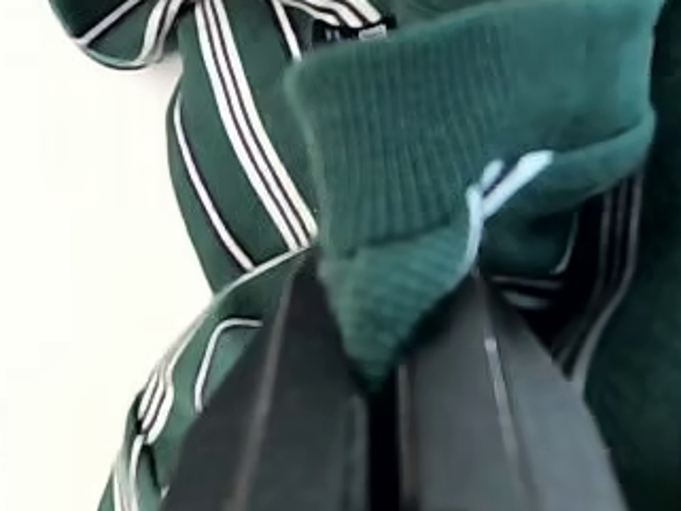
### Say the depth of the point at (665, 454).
Maybe 3.8in.

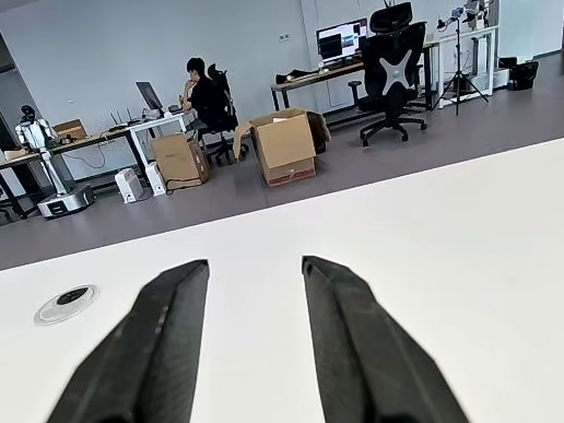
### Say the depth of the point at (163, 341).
Maybe 2.4in.

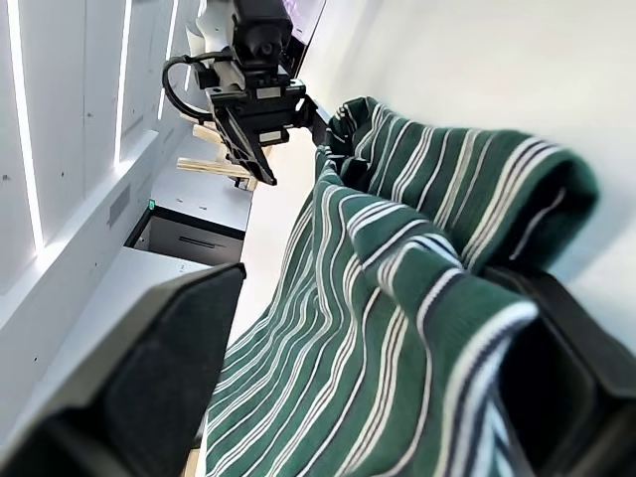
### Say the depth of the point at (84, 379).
Maybe 2.0in.

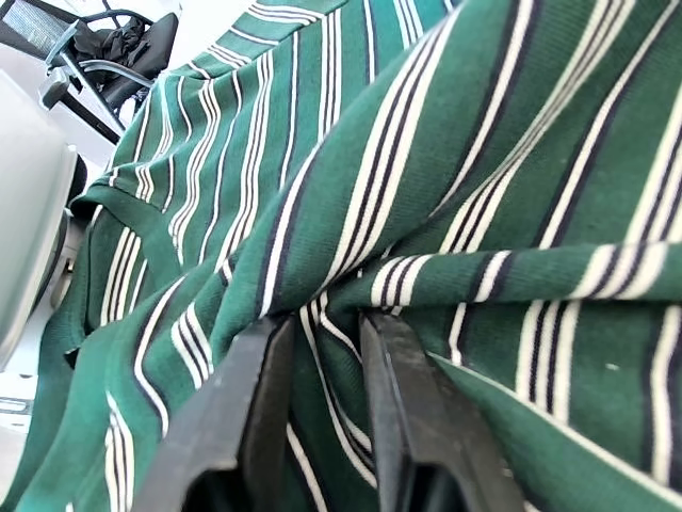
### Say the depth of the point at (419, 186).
Maybe 3.6in.

